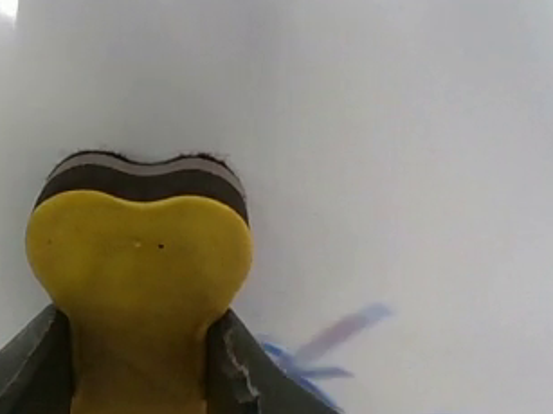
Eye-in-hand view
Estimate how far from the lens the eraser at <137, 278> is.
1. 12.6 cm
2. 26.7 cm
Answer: 1.
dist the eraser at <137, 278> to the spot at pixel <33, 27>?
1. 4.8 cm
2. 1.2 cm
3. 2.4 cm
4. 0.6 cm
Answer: 1.
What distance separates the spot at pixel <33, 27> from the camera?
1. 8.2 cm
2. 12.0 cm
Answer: 2.
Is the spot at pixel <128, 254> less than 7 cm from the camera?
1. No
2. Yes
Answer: 1.
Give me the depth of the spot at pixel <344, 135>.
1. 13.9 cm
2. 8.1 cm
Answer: 1.
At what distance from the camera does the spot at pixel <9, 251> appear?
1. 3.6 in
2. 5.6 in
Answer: 2.
